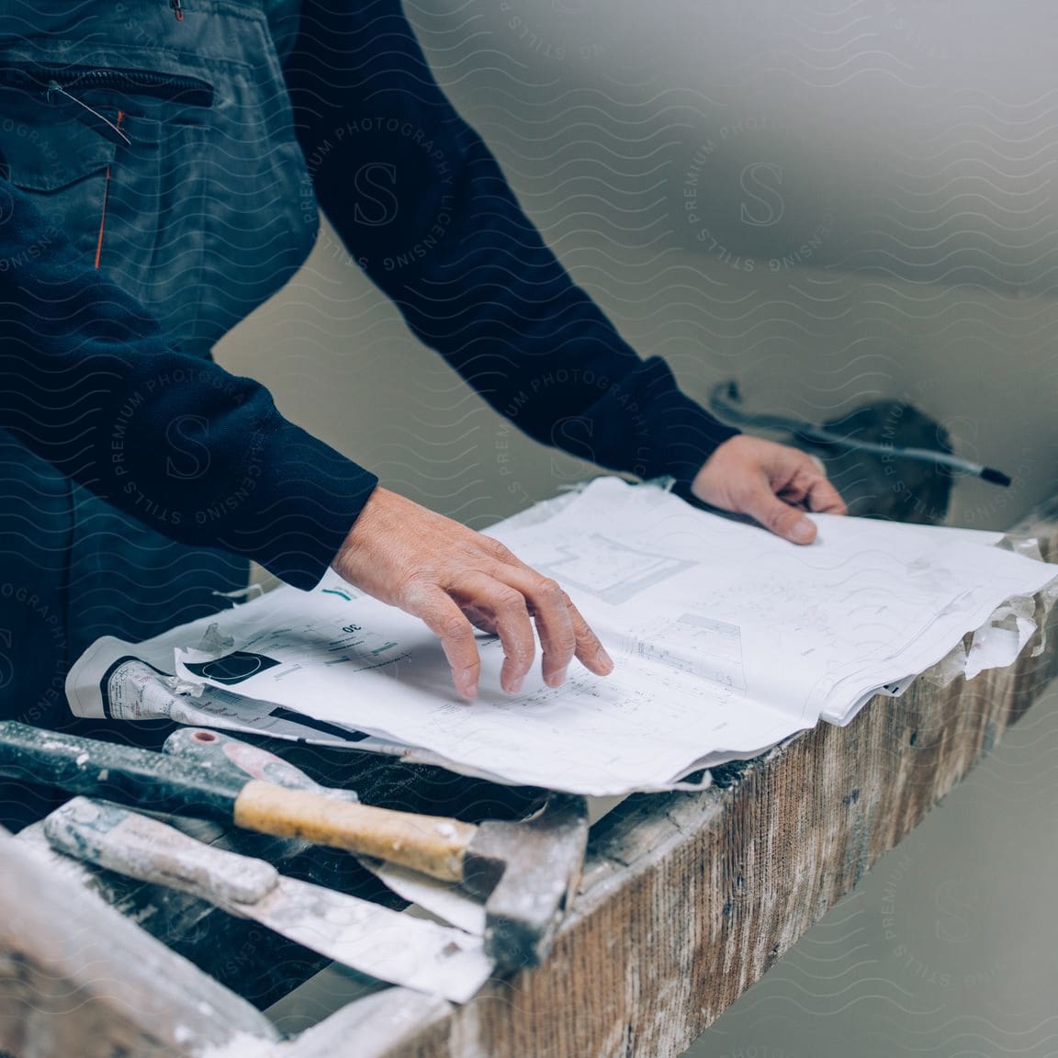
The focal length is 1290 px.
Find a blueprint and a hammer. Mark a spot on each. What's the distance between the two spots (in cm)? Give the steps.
Blueprint: pixel (663, 635), depth ~ 85.0 cm
Hammer: pixel (263, 805), depth ~ 60.9 cm
Difference in the image plane ~ 23.3 cm
Depth difference = 85.0 - 60.9 = 24.1 cm
Straight-line distance = sqrt(difference in the image plane**2 + depth difference**2) = sqrt(23.3**2 + 24.1**2) = 33.5 cm
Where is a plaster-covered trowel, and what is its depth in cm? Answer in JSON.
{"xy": [275, 900], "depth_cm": 58.1}
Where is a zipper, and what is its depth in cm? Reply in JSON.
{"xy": [110, 82], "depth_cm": 96.0}
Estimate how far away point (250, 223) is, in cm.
109.7
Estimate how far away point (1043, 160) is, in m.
1.118
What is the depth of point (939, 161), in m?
1.179
